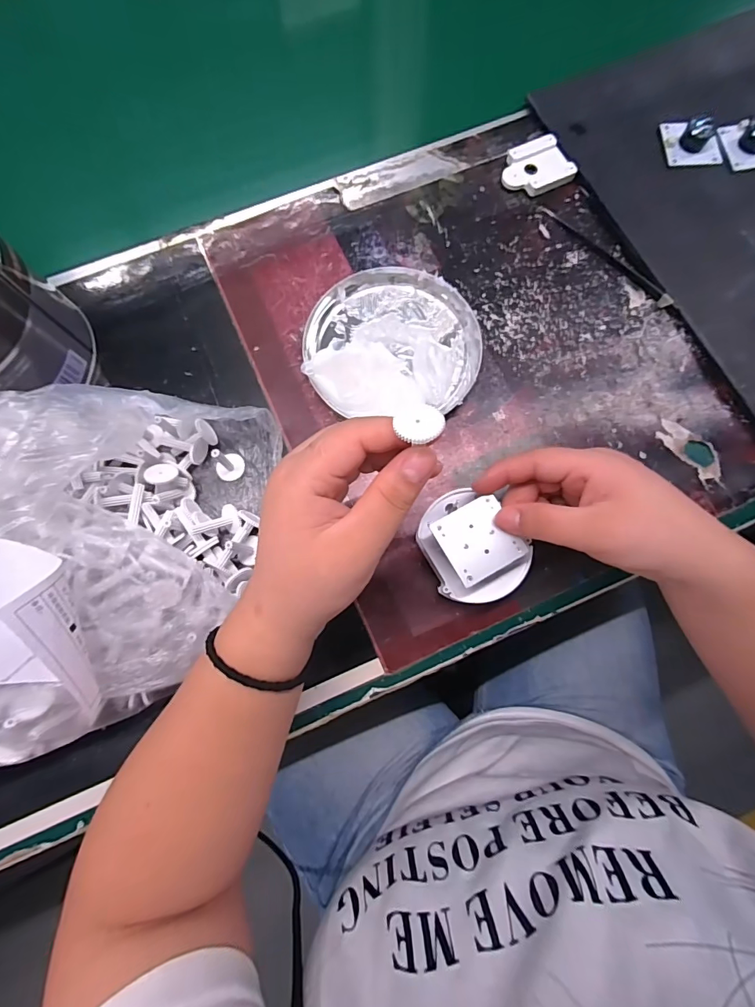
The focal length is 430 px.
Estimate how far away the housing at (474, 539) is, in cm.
26.2
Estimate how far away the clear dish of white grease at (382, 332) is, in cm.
31.4
